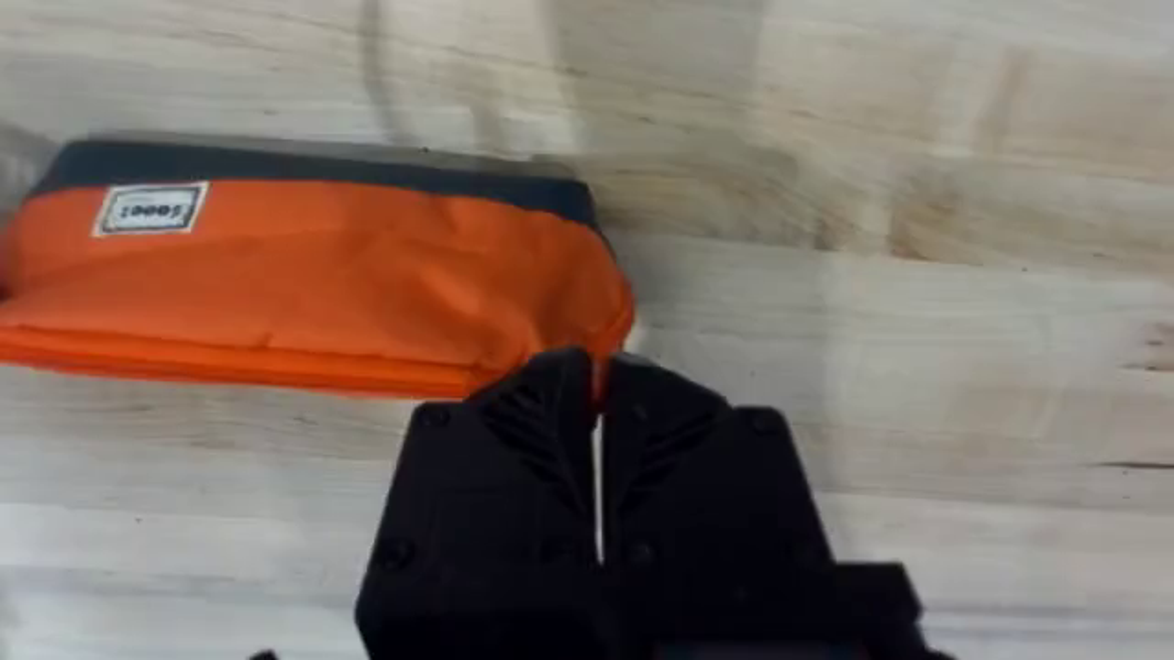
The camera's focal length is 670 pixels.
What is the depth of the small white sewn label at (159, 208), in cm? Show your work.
True size ≈ 3.4 cm
Opposite edges: (102, 211), (201, 206)
Size in the image = √((201 - 102)² + (211 - 206)²) = 99 px
Depth = focal length · true size / size in the image = 670 · 3.4 / 99 = 23.0 cm
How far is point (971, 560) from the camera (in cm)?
38.9
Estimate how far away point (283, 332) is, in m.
0.202
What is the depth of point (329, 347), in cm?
20.3
